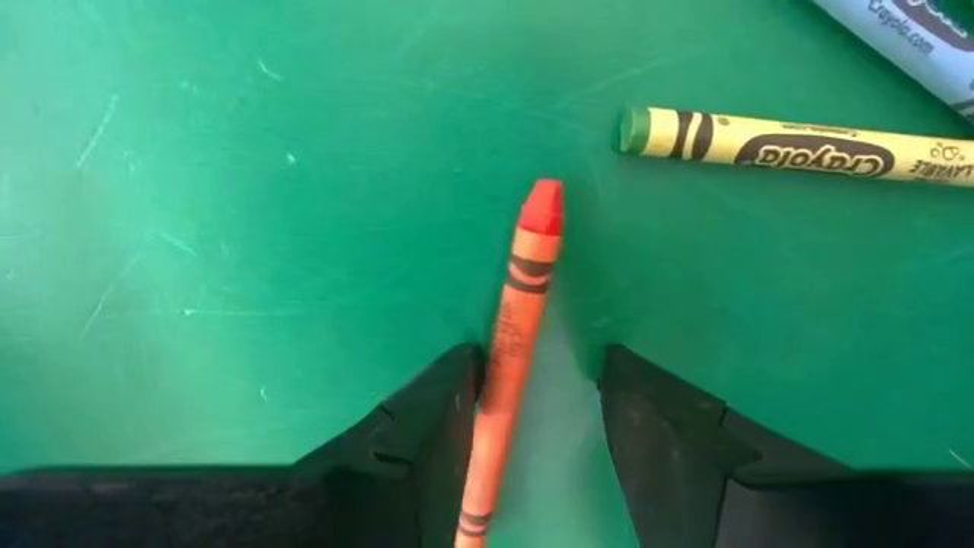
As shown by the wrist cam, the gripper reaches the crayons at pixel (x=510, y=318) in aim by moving up.
